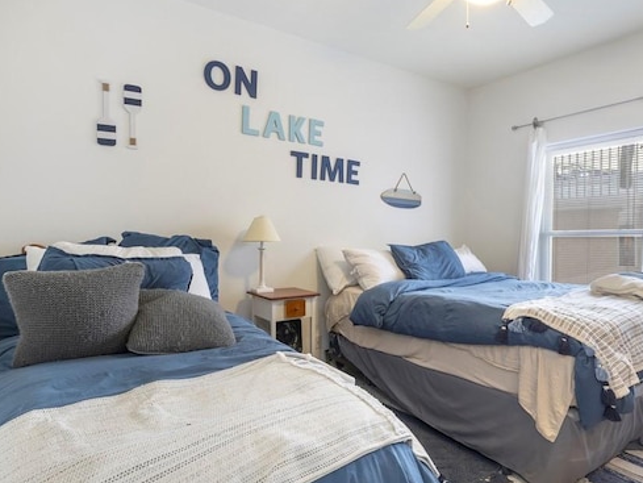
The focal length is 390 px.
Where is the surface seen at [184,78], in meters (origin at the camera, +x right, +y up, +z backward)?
(-0.89, 1.07, -2.68)

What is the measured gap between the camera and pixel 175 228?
265 cm

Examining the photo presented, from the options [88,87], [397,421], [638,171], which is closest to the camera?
[397,421]

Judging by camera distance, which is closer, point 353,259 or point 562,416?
point 562,416

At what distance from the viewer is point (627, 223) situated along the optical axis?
2.99 m

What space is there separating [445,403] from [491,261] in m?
2.25

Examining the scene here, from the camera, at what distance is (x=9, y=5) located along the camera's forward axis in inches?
87.5

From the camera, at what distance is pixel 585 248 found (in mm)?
3242

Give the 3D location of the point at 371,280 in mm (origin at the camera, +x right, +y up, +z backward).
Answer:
(365, -284, -2797)

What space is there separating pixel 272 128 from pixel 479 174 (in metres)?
2.27

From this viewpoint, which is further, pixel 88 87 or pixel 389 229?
pixel 389 229

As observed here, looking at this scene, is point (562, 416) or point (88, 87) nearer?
point (562, 416)

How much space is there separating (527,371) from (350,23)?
2.56 meters

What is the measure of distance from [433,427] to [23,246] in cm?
244

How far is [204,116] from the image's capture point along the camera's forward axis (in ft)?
9.03

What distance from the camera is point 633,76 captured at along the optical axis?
2.89 metres

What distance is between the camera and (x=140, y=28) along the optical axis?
101 inches

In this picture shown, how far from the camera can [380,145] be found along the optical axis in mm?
3548

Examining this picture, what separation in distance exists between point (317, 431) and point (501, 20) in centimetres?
303

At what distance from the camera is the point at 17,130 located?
7.32 feet

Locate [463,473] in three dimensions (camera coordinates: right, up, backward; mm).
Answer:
(654, -1061, -1747)

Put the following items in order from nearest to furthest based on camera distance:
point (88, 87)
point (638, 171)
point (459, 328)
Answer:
point (459, 328)
point (88, 87)
point (638, 171)

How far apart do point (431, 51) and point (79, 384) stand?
334cm
